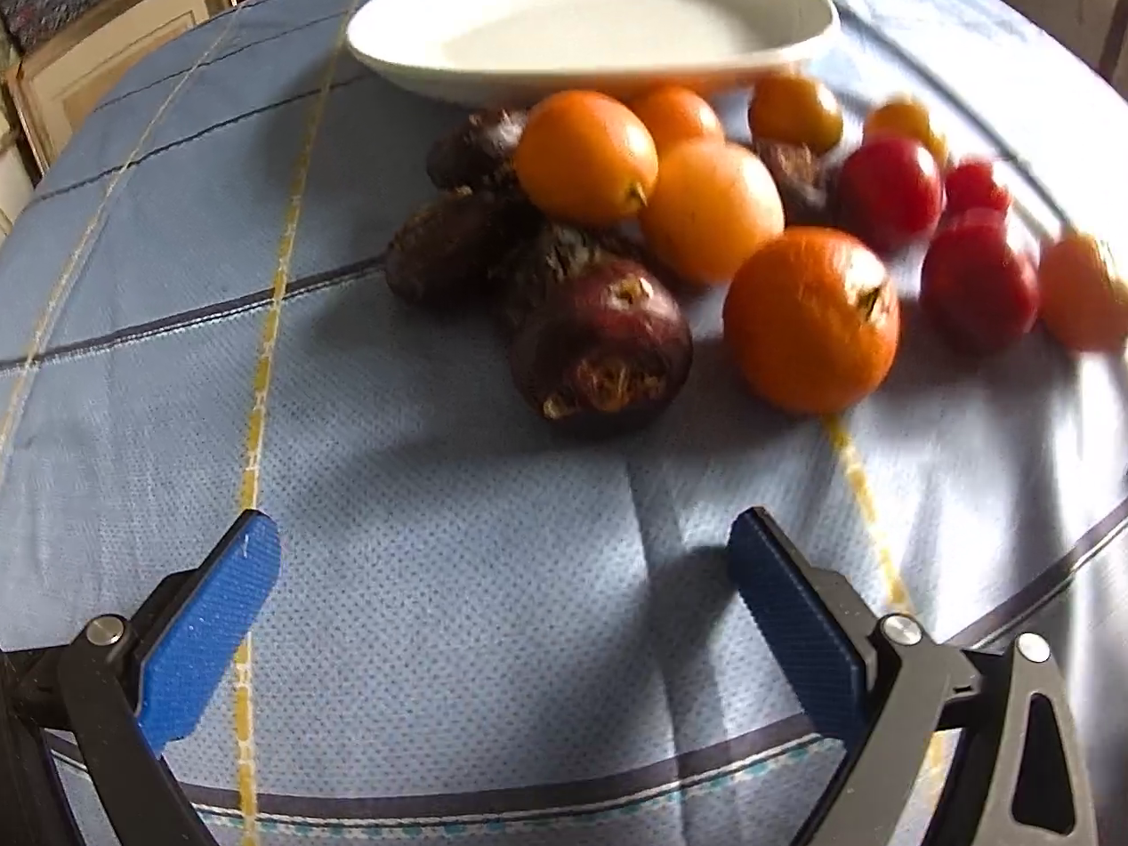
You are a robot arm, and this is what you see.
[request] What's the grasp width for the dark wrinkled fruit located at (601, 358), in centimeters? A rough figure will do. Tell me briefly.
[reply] It's about 4 centimeters across.
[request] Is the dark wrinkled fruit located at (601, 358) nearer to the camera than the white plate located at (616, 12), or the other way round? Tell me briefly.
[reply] The dark wrinkled fruit.
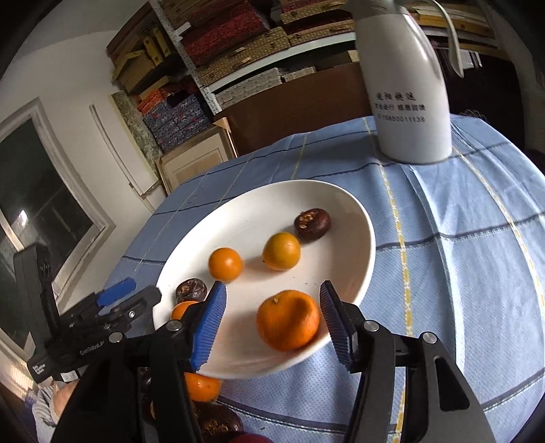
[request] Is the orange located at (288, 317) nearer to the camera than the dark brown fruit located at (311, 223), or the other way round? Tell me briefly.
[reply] The orange.
